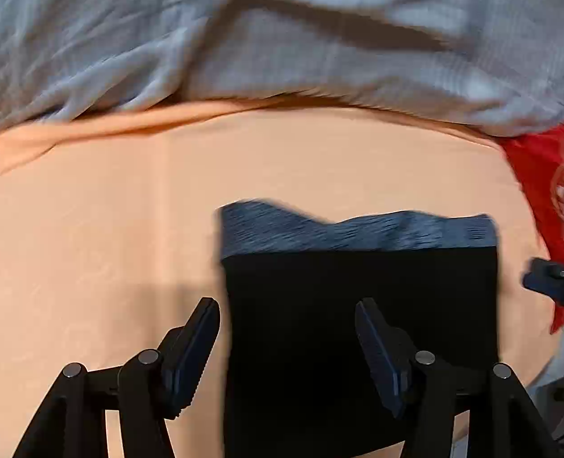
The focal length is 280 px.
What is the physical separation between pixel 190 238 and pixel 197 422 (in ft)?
0.522

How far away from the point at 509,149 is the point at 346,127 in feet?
1.164

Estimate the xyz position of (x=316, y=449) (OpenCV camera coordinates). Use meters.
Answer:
(0.027, 0.177, 0.168)

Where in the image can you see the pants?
[355,329]

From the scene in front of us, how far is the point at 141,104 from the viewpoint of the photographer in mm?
235

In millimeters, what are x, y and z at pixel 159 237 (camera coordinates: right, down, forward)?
(-110, 8, 231)

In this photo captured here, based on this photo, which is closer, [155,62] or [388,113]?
[155,62]

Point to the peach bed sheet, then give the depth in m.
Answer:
(82, 239), 0.211 m

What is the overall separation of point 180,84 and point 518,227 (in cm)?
51.2

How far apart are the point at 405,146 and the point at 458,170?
0.319 feet

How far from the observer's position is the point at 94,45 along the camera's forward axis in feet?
0.549

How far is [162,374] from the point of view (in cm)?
6.8

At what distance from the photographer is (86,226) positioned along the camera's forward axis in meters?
0.215

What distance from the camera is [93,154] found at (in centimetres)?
23.3

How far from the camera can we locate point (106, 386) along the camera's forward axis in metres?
0.063

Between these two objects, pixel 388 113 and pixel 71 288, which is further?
pixel 388 113

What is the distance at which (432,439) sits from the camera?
1.66 inches

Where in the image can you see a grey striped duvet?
[285,15]

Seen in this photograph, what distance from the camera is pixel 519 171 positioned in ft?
1.187

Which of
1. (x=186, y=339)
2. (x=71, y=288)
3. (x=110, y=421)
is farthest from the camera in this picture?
(x=71, y=288)
